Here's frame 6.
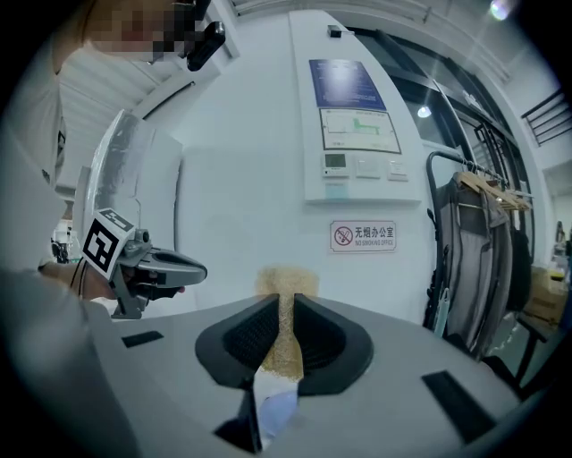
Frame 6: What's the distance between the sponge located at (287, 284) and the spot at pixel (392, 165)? 51.3 cm
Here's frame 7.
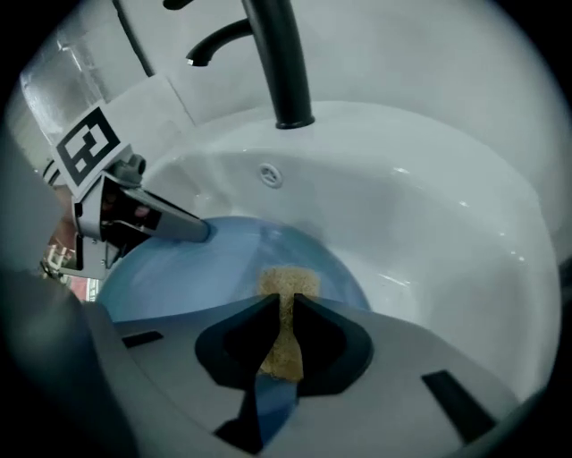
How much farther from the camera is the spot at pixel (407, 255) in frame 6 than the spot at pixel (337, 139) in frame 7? 28.1 cm
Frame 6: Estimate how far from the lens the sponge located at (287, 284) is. 11.3 cm
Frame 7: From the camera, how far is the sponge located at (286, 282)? 12.2 cm
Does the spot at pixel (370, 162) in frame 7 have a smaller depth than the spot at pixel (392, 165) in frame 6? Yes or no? yes
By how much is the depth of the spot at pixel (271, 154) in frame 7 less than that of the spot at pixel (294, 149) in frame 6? 35.4 cm
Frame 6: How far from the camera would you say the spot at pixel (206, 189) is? 52.5 cm
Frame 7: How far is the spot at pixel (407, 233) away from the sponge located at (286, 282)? 11.4 cm
